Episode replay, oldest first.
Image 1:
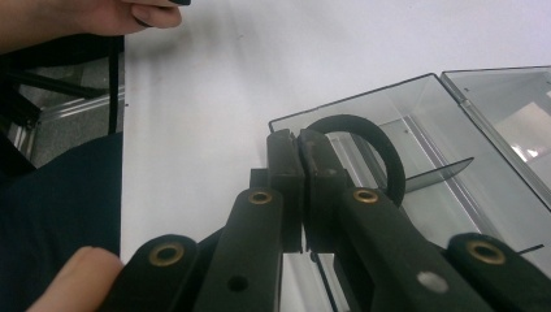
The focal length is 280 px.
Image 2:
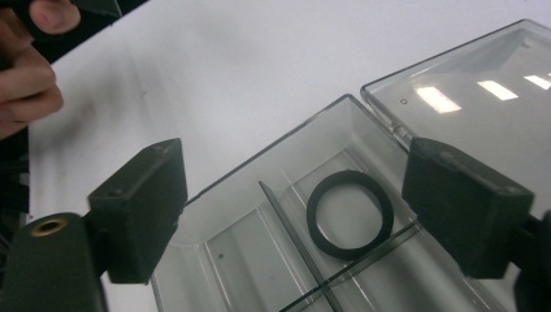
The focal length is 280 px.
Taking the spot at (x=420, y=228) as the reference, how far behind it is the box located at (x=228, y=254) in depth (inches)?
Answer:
1.0
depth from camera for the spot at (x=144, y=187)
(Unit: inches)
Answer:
2.8
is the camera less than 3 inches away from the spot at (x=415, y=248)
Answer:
No.
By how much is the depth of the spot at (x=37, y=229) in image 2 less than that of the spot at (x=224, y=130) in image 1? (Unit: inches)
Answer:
7.2
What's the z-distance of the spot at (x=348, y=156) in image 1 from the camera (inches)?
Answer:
8.6
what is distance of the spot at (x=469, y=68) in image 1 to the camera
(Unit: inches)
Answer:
9.9
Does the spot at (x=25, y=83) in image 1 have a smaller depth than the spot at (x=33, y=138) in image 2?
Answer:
No.
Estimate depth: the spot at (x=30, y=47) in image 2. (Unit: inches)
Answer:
8.4
